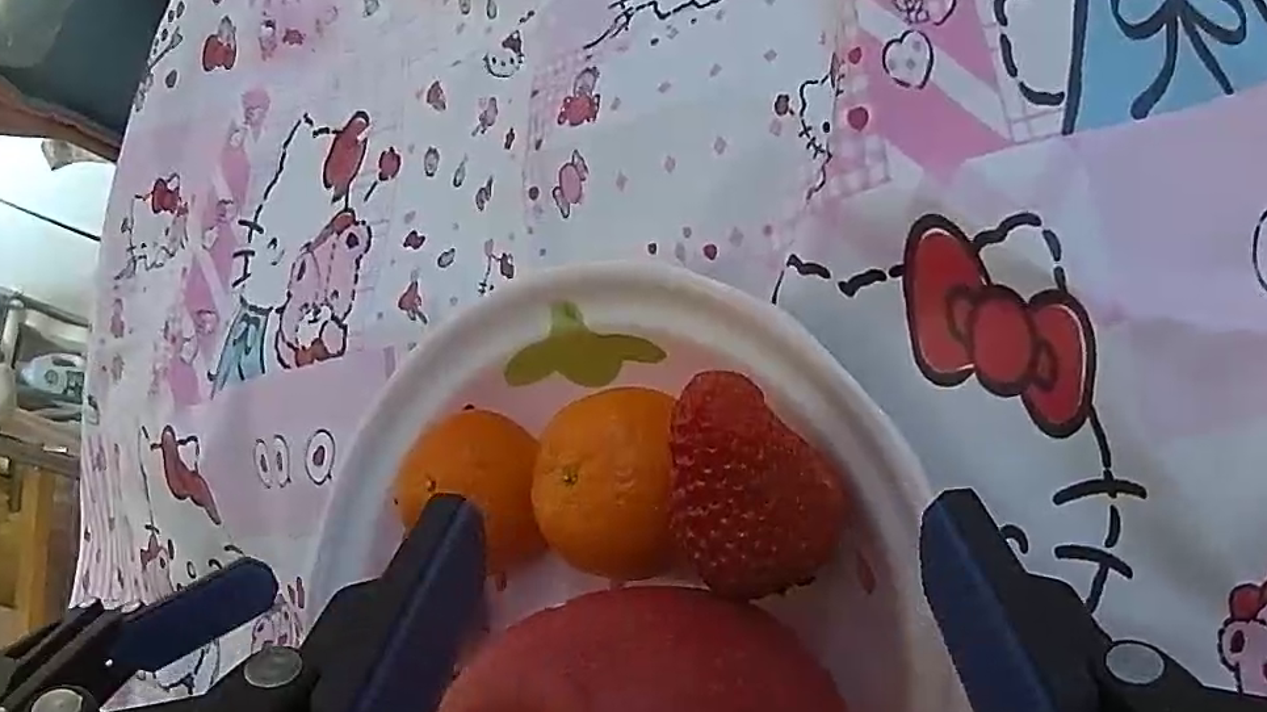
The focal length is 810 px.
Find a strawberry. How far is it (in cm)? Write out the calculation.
Location: (751, 501)
Opposite edges: (756, 387), (759, 597)
Size in pixels = √((759 − 756)² + (597 − 387)²) = 210 px
Physical size ≈ 4.0 cm
Distance = focal length × physical size ÷ size in pixels = 810 × 4.0 ÷ 210 = 15.4 cm
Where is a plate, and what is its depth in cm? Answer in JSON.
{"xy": [562, 334], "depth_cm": 20.9}
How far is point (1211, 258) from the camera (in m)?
0.123
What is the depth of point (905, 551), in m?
0.143
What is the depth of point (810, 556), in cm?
14.8
